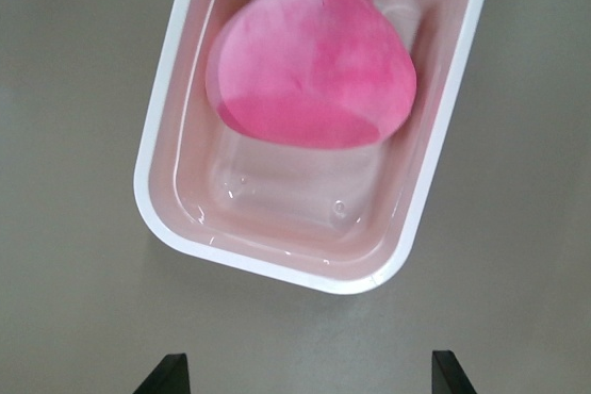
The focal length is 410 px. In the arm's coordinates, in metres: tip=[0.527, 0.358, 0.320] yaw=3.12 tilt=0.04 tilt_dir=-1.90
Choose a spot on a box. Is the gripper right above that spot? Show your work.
Box: at (317, 218)
Where the gripper would land: (321, 252)
Error right in the picture ≈ -0.005 m
Error up in the picture ≈ 0.027 m
Picture right, in the arm's axes = (cos(yaw), sin(yaw)) = (cos(3.12), sin(3.12)) = (-1.000, 0.022)
Picture up, in the arm's axes = (-sin(yaw), cos(yaw)) = (-0.022, -1.000)
Move = error right × picture right + error up × picture up = -0.005 × (-1.000, 0.022) + 0.027 × (-0.022, -1.000) = (0.004, -0.027) m
Goal = tip + move = (0.527, 0.358) + (0.004, -0.027) = (0.531, 0.331) m
Distance to move = √(0.004² + (-0.027)²) = 0.027 m
Lined up (within 0.02 m)? 0.027 ≥ 0.02, so no
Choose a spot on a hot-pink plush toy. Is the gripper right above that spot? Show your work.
Hot-pink plush toy: at (310, 68)
Where the gripper would land: (321, 252)
Error right in the picture ≈ -0.005 m
Error up in the picture ≈ 0.158 m
Picture right, in the arm's axes = (cos(yaw), sin(yaw)) = (cos(3.12), sin(3.12)) = (-1.000, 0.022)
Picture up, in the arm's axes = (-sin(yaw), cos(yaw)) = (-0.022, -1.000)
Move = error right × picture right + error up × picture up = -0.005 × (-1.000, 0.022) + 0.158 × (-0.022, -1.000) = (0.002, -0.158) m
Goal = tip + move = (0.527, 0.358) + (0.002, -0.158) = (0.529, 0.200) m
Distance to move = √(0.002² + (-0.158)²) = 0.158 m
Lined up (within 0.02 m)? 0.158 ≥ 0.02, so no
